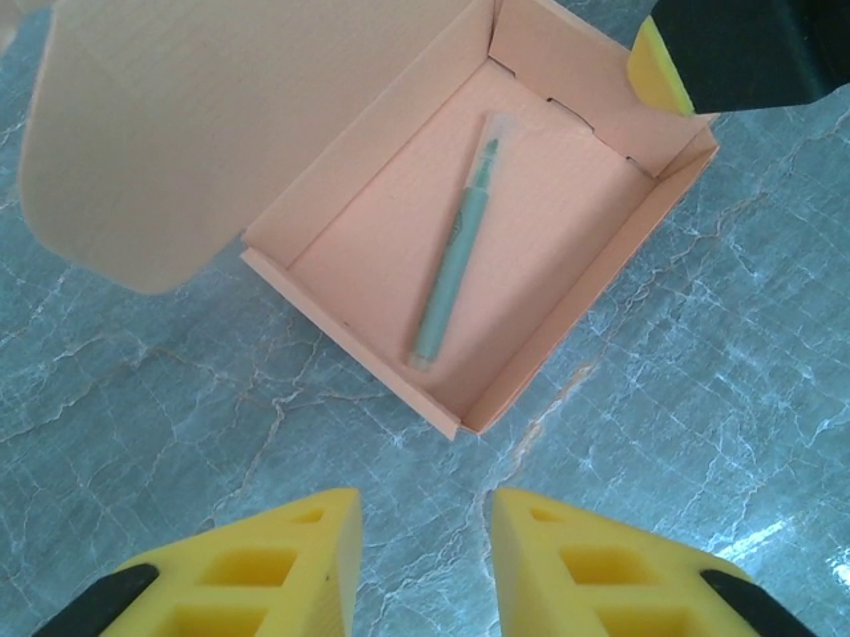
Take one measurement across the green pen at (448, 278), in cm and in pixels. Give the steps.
Real size ≈ 12.1 cm
Edge pixels: (419, 367), (501, 117)
Apparent size = sqrt((501 - 419)^2 + (367 - 117)^2) = 263 px
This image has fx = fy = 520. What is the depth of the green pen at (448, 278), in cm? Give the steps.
Distance from the camera = focal length * real size / apparent size = 520 * 12.1 / 263 = 23.9 cm
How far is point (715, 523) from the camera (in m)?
0.209
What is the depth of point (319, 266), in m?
0.232
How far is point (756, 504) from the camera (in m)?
0.210
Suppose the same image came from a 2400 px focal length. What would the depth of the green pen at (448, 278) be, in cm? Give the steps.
Distance from the camera = focal length * real size / apparent size = 2400 * 12.1 / 263 = 110.4 cm
